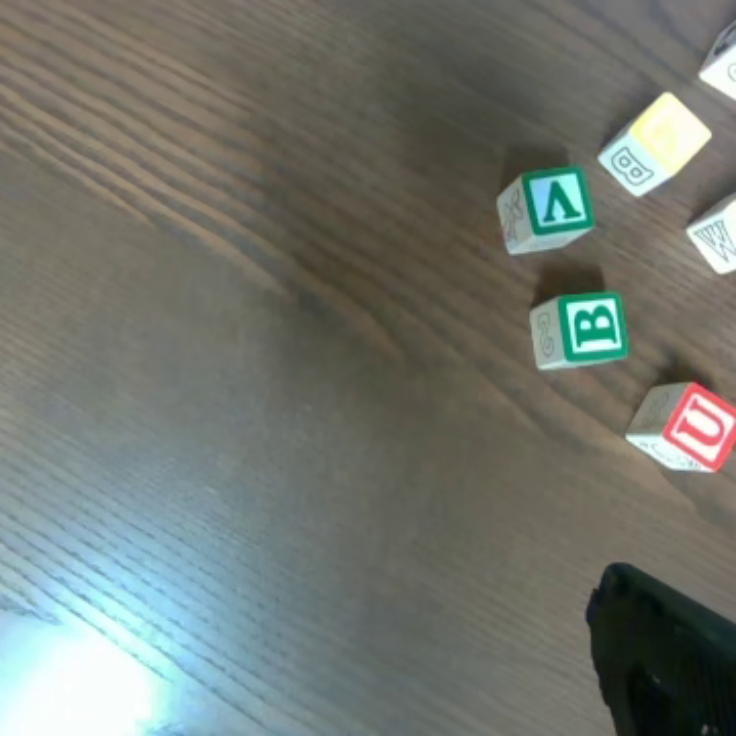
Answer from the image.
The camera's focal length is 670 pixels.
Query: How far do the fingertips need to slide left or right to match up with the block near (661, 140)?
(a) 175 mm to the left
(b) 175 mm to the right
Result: b
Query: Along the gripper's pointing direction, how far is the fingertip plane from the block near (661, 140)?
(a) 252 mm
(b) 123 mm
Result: a
